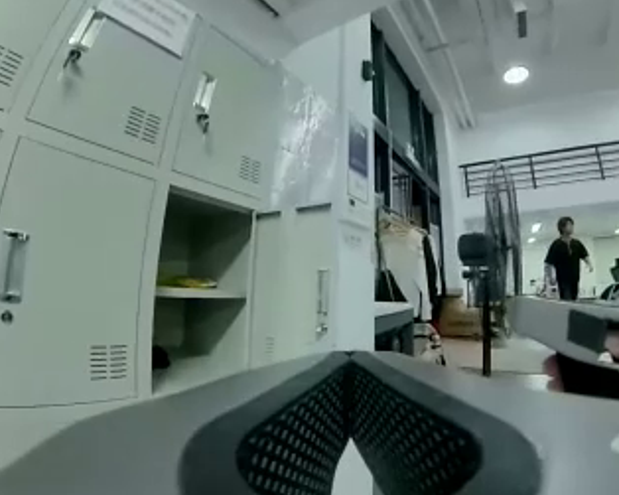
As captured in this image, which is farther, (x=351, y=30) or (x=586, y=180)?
(x=586, y=180)

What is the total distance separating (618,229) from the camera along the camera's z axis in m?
3.86

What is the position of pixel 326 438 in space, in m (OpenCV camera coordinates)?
(0.004, 0.066, 0.095)

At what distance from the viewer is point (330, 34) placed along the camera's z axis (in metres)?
1.94

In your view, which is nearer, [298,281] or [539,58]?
[298,281]

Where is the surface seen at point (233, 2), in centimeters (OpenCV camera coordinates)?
(-43.3, -122.8, 123.2)

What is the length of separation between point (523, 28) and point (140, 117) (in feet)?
17.14

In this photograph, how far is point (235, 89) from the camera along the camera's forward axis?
2.373ft

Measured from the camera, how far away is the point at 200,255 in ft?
3.24

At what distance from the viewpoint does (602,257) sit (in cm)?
406.8

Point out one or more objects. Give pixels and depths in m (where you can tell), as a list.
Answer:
- distant person [568,257]
- label [144,12]: 0.508 m

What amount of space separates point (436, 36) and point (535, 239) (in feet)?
13.79

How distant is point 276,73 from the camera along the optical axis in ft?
2.77

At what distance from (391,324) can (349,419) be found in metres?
1.45

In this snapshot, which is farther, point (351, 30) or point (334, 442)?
point (351, 30)

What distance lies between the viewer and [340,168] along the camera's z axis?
194.2 centimetres

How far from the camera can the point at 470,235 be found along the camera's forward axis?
1167 mm

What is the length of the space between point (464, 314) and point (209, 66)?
4240 millimetres
